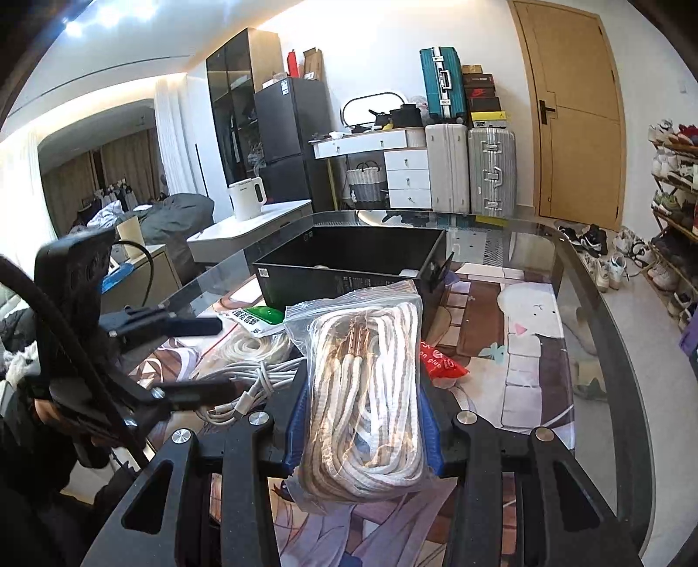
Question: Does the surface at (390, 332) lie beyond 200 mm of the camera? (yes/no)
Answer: no

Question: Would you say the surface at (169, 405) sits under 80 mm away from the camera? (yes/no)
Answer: no

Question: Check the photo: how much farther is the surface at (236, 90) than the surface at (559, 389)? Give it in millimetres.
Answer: 1812 mm

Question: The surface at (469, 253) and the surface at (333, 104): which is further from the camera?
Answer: the surface at (333, 104)

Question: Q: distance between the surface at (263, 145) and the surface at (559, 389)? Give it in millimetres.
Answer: 2834 mm

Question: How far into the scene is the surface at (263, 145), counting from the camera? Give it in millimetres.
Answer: 2195 mm

